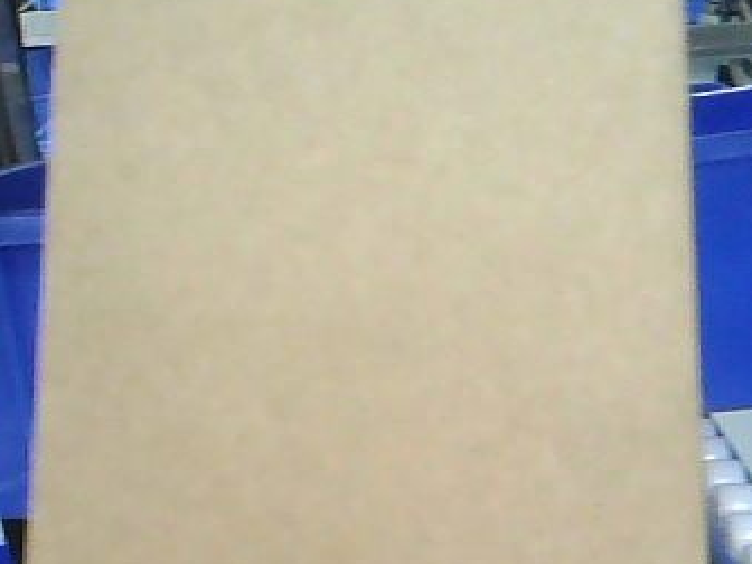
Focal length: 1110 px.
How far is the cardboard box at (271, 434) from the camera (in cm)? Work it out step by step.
True size: about 4.7 cm
Edges: (36, 434), (699, 434)
Size in the image = 699 - 36 = 663 px
Distance = focal length * true size / size in the image = 1110 * 4.7 / 663 = 7.9 cm
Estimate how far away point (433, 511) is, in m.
0.079
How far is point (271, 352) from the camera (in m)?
0.080
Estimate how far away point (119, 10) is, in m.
0.083
